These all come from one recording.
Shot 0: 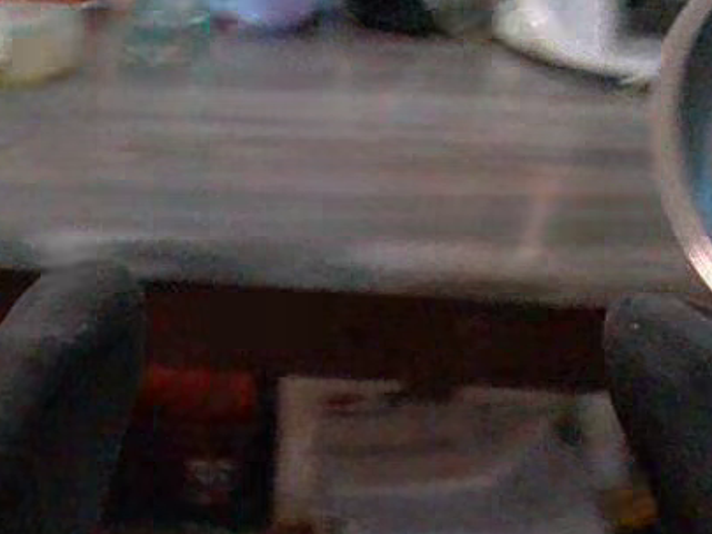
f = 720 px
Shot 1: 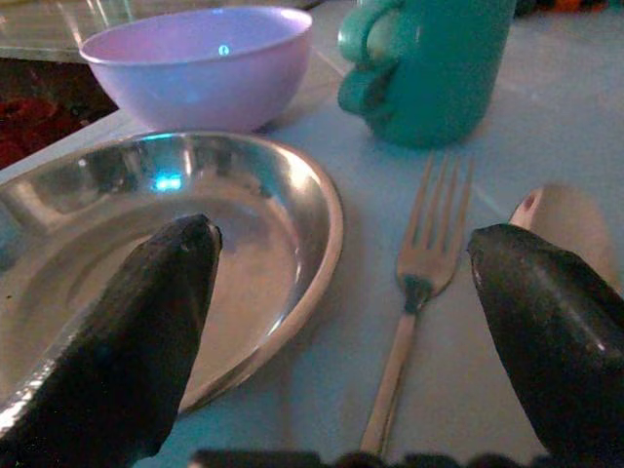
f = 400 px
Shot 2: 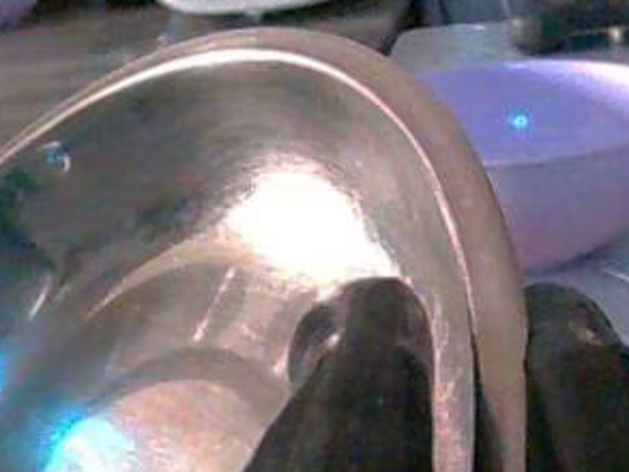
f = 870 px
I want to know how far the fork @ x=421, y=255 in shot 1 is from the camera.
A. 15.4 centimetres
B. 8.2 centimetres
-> A
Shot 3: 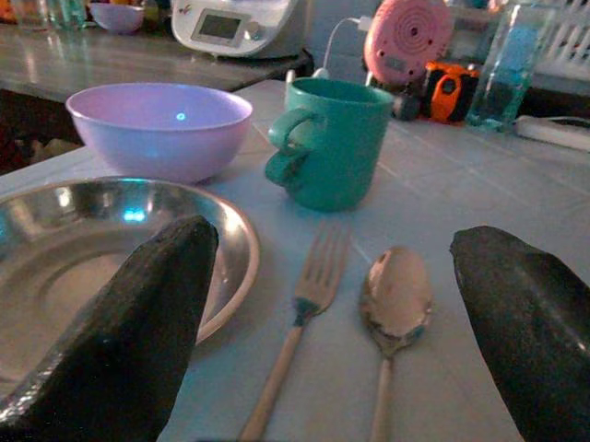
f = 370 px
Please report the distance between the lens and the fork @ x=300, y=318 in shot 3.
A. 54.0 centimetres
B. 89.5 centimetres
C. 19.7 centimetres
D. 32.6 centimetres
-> C
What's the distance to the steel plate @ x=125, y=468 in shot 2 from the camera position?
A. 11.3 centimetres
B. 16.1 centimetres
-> B
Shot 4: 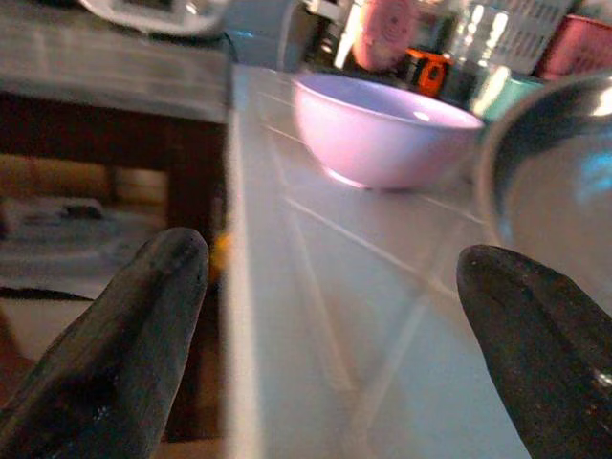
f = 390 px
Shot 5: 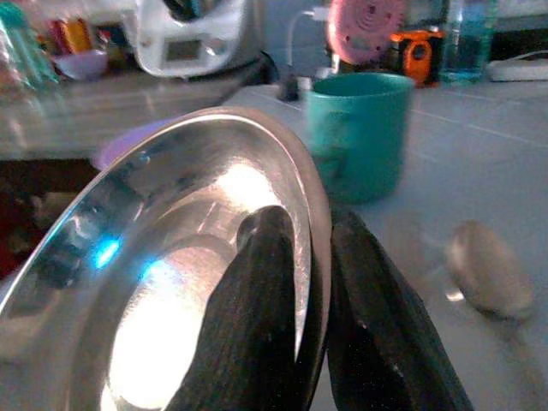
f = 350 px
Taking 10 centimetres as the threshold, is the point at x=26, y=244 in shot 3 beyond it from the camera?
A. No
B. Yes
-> B
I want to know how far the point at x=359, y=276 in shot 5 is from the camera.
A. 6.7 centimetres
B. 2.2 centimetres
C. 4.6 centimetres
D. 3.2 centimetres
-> A
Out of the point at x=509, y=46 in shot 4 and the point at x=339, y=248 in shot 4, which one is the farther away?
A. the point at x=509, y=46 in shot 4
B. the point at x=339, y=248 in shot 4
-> A
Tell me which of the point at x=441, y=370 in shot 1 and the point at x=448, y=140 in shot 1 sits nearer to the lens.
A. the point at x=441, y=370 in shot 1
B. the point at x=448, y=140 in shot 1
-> A
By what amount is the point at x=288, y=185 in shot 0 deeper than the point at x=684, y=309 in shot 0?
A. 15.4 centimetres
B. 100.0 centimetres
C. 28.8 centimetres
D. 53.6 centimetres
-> C
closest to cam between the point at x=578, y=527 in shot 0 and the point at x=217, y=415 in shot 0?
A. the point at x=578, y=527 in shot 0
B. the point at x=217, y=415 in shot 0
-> A
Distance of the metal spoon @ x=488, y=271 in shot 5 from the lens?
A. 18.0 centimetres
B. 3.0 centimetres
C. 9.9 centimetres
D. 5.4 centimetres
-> A
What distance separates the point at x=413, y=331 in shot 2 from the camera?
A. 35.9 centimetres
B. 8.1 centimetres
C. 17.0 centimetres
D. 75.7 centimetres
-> B
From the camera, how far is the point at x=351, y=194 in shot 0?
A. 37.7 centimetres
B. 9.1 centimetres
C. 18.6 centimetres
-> A
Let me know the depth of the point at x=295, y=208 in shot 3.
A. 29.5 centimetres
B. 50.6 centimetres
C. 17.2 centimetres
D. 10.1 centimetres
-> A
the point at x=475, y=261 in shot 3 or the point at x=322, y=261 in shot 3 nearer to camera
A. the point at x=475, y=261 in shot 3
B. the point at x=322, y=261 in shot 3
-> A
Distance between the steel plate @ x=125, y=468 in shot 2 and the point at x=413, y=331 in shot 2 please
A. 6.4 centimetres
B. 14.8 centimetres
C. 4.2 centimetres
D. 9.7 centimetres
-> D
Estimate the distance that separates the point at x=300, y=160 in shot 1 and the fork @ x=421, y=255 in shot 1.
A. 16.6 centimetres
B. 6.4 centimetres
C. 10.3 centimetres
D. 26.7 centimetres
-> B
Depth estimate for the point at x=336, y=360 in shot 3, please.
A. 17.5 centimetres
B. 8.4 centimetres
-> A
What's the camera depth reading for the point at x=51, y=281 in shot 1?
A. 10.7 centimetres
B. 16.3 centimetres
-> B
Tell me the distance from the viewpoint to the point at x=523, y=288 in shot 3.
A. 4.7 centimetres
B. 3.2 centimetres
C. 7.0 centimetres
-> C
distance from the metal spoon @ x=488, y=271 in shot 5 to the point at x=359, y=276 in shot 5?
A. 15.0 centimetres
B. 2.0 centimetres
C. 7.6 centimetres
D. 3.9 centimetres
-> A
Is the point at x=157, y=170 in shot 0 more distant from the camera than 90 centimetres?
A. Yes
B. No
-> B
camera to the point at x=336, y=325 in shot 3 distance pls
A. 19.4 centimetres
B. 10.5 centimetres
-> A
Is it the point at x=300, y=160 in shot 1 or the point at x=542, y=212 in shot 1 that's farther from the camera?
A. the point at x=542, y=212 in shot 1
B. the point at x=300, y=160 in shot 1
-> B
